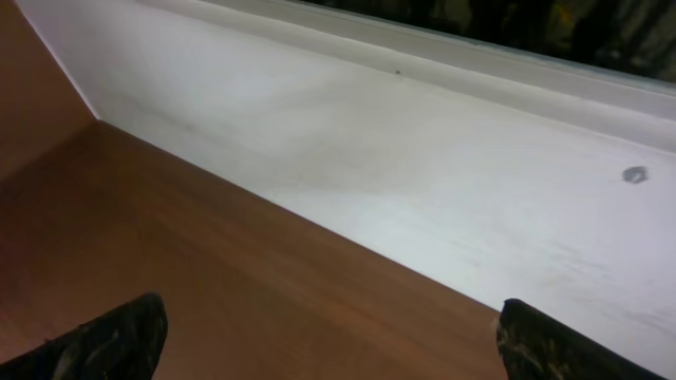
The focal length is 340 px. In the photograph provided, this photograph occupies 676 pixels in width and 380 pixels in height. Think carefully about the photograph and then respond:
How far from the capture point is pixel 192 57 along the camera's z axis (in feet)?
1.740

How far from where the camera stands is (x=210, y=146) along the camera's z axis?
2.274 ft

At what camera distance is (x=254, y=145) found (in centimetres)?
60.7

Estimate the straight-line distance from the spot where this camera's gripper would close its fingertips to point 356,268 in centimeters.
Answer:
53.5

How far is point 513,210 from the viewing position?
1.343 feet

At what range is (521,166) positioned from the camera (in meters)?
0.365

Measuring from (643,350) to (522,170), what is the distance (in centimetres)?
32.9

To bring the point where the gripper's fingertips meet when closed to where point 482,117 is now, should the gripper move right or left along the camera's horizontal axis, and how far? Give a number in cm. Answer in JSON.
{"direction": "right", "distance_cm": 15.1}

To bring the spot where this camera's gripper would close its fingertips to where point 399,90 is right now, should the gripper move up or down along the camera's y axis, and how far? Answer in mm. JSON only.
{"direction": "up", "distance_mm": 145}

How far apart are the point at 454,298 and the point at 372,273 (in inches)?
5.67

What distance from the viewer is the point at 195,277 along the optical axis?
608 mm

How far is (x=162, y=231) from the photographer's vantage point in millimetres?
671

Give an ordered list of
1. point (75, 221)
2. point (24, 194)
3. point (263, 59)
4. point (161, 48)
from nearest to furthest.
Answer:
point (263, 59) → point (161, 48) → point (75, 221) → point (24, 194)

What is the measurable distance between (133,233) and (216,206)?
0.162 m

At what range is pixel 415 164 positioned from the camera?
17.38 inches

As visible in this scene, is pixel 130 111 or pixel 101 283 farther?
pixel 130 111

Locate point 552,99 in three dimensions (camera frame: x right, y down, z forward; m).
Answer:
(0.203, -0.083, 0.316)

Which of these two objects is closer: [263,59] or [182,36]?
[263,59]

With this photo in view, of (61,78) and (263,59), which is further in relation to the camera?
(61,78)

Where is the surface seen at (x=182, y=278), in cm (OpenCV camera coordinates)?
(-27.1, 15.8, 60.6)

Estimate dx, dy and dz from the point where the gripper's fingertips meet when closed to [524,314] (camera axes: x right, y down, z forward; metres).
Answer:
(0.047, -0.004, -0.011)

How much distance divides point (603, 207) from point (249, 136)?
504mm

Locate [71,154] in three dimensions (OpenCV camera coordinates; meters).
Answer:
(-0.633, -0.083, 0.816)

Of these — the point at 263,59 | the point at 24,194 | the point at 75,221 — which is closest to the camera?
the point at 263,59

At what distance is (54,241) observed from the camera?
2.156 feet

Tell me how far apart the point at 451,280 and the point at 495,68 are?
1.192ft

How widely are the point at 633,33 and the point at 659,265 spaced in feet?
0.783
